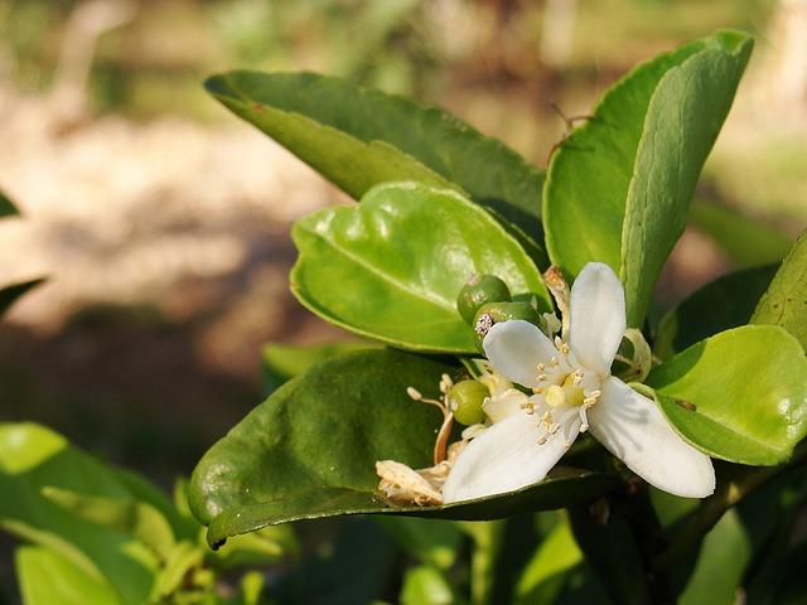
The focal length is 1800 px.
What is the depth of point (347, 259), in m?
0.205
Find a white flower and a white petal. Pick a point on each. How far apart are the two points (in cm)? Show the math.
White flower: pixel (574, 403), depth ≈ 18.2 cm
White petal: pixel (648, 443), depth ≈ 17.8 cm
Gap in the image plane ≈ 0.8 cm
Depth gap = 18.2 - 17.8 = 0.4 cm
Straight-line distance = √(gap in the image plane² + depth gap²) = √(0.8² + 0.4²) = 0.9 cm
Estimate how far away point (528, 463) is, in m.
0.180
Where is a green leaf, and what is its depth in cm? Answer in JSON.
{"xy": [344, 449], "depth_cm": 19.1}
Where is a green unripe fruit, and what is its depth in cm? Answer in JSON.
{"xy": [505, 315], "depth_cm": 18.3}
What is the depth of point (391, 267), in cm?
20.4
